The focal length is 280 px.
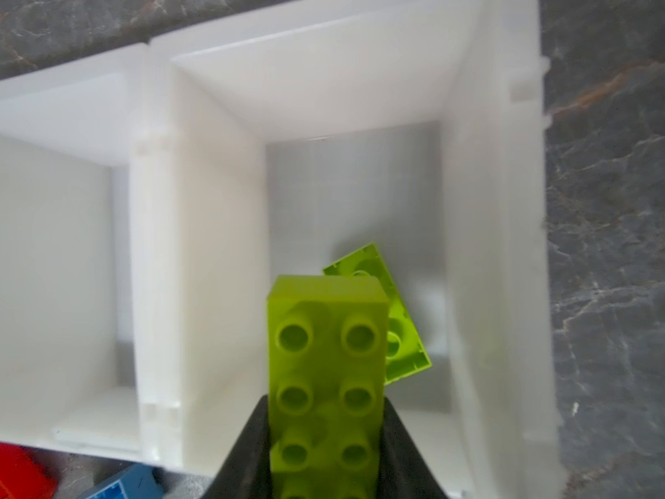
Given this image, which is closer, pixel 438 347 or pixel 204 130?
pixel 204 130

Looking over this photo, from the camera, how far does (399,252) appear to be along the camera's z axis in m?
0.15

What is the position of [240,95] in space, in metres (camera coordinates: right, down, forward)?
(-0.038, -0.059, 0.112)

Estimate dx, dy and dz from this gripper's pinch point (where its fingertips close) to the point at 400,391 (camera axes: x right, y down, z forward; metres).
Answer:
(0.041, 0.022, 0.059)

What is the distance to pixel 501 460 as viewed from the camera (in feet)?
0.28

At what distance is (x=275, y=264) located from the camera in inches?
6.54

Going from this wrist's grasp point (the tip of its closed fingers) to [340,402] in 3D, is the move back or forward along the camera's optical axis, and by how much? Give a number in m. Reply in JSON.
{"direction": "back", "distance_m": 0.027}

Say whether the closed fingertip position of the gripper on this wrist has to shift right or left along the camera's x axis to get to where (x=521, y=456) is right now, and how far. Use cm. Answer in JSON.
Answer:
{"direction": "right", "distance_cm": 5.4}

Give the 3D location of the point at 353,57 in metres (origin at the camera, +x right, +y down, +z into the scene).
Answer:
(0.007, -0.061, 0.095)

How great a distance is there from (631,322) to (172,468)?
8.02 inches

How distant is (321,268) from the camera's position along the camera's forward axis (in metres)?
0.16

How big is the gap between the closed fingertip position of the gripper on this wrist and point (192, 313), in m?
0.06

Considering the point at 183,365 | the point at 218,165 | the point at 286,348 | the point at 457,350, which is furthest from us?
the point at 457,350

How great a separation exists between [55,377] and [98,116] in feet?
0.45

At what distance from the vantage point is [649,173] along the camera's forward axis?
0.437ft

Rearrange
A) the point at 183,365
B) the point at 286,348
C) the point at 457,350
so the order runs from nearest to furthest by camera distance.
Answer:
1. the point at 286,348
2. the point at 183,365
3. the point at 457,350

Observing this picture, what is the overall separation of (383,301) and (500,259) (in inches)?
1.49

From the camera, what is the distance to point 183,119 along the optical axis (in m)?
0.10

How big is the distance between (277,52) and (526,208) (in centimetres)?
8.8

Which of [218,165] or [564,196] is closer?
[218,165]

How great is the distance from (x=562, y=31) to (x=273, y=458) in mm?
206

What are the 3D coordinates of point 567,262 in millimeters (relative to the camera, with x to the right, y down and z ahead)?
(115, 6, 140)

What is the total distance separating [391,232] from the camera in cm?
15.3

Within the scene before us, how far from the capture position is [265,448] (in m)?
0.07

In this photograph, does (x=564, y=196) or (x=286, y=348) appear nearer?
(x=286, y=348)

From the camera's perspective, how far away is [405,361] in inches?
5.47

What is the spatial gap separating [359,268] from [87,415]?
17.7 cm
